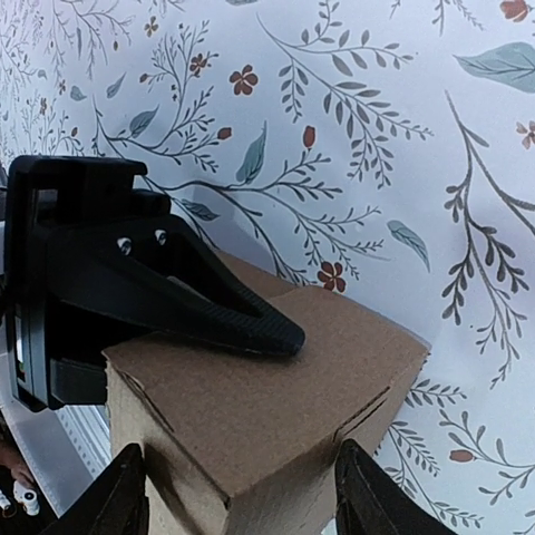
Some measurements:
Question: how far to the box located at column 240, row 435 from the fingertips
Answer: 1.7 cm

